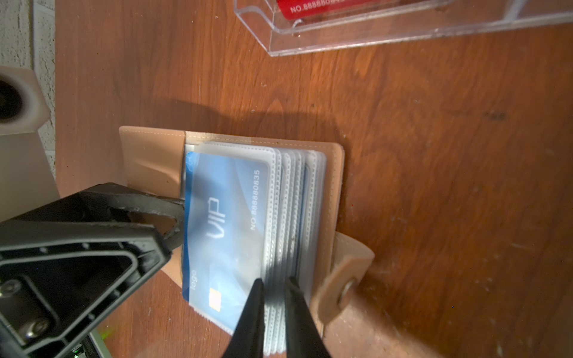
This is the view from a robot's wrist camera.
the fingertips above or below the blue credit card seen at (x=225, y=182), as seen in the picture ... Below
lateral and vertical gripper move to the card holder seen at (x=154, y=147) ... Left by 0.093m; up by 0.039m
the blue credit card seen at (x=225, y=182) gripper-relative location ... Left by 0.026m; up by 0.042m; forward by 0.024m
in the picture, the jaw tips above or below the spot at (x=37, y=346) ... Above
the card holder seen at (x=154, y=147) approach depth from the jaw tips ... 0.080m
